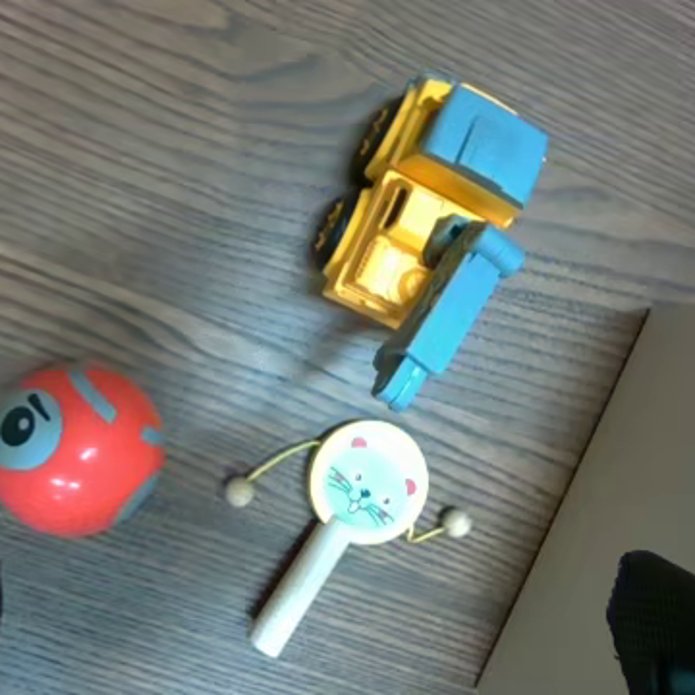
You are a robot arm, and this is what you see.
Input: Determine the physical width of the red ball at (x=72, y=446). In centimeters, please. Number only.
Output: 6
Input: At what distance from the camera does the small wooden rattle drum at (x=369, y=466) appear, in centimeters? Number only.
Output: 26
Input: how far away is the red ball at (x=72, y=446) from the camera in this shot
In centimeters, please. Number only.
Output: 20
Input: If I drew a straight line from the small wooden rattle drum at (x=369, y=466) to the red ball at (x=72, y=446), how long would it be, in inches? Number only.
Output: 5
